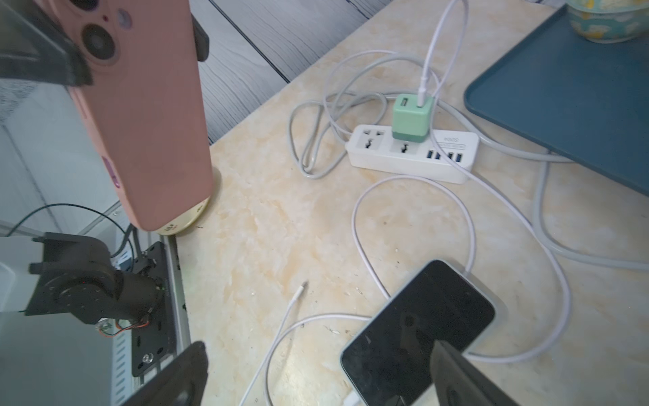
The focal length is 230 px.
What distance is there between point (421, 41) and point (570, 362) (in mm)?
451

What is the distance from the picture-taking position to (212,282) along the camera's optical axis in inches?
13.81

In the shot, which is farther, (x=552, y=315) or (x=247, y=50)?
(x=247, y=50)

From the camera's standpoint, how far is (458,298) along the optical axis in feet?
0.718

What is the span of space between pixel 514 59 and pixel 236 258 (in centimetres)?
47.1

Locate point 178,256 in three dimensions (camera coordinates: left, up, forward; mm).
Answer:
(251, -70, 401)

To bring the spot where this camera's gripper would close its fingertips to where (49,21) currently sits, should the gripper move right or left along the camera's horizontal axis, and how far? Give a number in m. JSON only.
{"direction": "left", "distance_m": 0.115}

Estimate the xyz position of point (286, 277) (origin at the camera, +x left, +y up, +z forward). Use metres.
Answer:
(0.047, -0.080, 0.308)

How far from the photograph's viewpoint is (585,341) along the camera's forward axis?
0.607 ft

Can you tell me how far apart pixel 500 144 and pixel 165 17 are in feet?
1.095

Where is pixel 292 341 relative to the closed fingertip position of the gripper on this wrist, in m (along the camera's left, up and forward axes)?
(0.034, -0.091, 0.176)

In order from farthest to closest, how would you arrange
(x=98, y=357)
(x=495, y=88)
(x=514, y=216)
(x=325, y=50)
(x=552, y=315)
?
1. (x=325, y=50)
2. (x=98, y=357)
3. (x=495, y=88)
4. (x=514, y=216)
5. (x=552, y=315)

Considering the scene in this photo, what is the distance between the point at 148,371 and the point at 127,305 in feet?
0.301

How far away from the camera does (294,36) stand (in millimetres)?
499

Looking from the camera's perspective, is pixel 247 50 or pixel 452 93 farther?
pixel 247 50

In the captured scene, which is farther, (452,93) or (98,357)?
(98,357)

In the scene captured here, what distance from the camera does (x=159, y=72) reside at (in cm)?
13.4

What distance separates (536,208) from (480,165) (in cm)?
7.0

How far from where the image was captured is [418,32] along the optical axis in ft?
1.353

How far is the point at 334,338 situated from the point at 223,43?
54.1 cm

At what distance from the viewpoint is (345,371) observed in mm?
232

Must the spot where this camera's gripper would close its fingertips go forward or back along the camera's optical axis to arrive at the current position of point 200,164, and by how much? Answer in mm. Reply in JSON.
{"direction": "forward", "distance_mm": 85}

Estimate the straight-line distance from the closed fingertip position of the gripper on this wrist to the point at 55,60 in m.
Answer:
0.161

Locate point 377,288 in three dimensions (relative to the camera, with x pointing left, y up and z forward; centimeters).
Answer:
(-6.5, -8.0, 26.1)

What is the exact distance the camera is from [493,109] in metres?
0.289

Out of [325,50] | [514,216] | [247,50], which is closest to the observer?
[514,216]

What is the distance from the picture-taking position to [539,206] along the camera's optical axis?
23.2 cm
